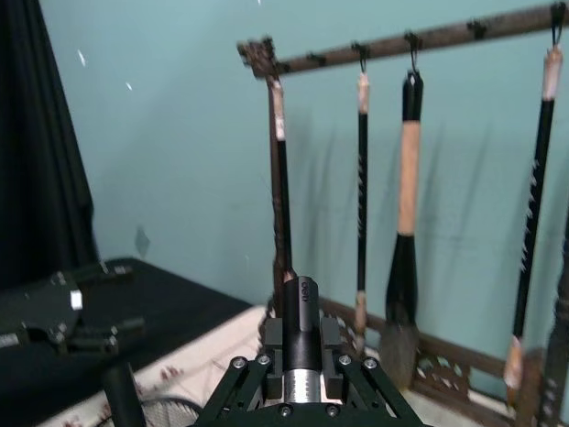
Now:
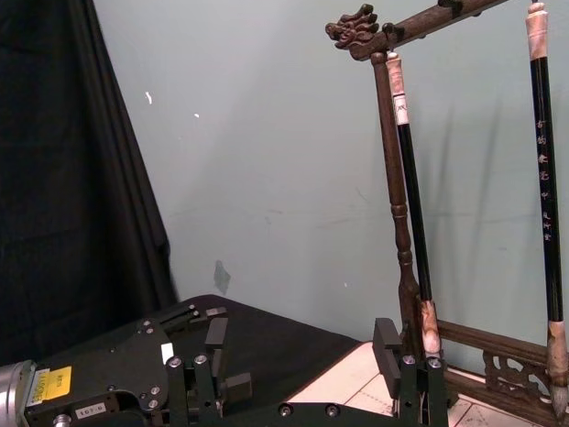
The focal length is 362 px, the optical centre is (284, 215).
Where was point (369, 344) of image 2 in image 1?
[257, 306]
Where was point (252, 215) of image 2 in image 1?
[174, 188]
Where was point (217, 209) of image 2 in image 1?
[142, 177]
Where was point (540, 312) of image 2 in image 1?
[377, 289]
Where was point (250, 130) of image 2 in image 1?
[178, 110]
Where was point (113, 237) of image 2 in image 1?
[32, 192]
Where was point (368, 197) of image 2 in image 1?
hidden
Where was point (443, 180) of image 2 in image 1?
[325, 180]
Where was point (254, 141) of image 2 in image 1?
[180, 121]
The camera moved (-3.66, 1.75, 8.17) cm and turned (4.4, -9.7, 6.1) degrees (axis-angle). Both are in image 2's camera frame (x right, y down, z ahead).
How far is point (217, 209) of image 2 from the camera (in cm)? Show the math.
Match in image 1: (142, 177)
Lens distortion: small
Corrected for the turn = (142, 177) rotated by (-4.4, 9.7, -6.1) degrees = (208, 217)
Disparity in x = 208 - 217 = -9 px, too small to triangulate
Estimated depth ~ 70.0 cm
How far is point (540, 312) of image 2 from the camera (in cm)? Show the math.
Match in image 1: (377, 289)
Lens distortion: small
Corrected for the turn = (377, 289) rotated by (-4.4, 9.7, -6.1) degrees = (458, 310)
Disparity in x = 458 - 540 = -82 px
Pixels from centre = 458 - 284 = 174 px
Depth = (focal length * move right - pixels from centre * move ahead) / disparity = (362 * (-3.66) - 174 * 8.17) / (-82) = (-1324.92 - 1421.58) / (-82) = -2746.5 / (-82) = 33.5 cm
